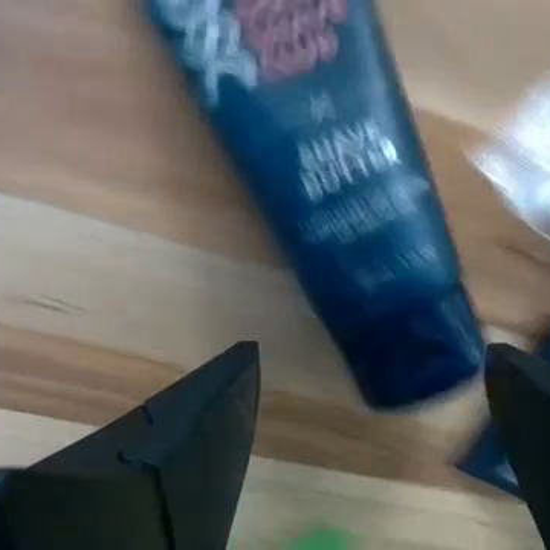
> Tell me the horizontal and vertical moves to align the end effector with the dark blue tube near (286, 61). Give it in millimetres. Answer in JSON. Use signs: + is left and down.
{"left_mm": 17, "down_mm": -62}
